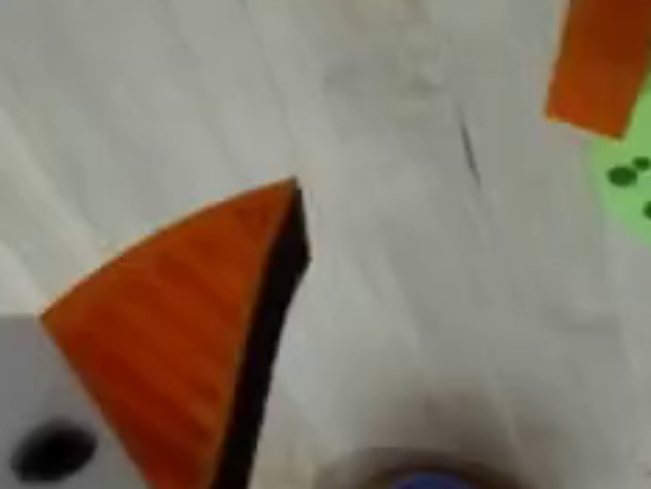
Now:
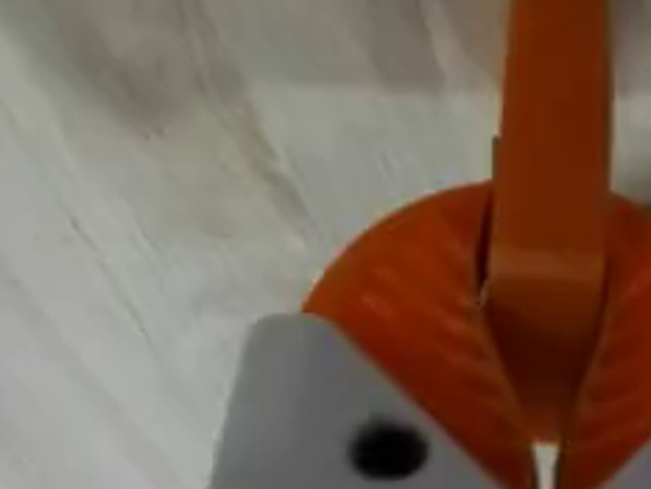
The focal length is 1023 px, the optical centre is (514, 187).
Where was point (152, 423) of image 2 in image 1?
hidden
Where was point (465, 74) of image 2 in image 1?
out of view
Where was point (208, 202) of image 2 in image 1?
out of view
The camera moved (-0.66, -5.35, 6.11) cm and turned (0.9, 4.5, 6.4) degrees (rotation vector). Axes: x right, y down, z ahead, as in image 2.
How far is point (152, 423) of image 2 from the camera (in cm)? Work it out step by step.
Match in image 1: hidden, so can't triangulate
Depth ≈ 33.2 cm
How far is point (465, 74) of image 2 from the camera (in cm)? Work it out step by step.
Match in image 1: out of view, so can't triangulate
Depth ≈ 22.9 cm
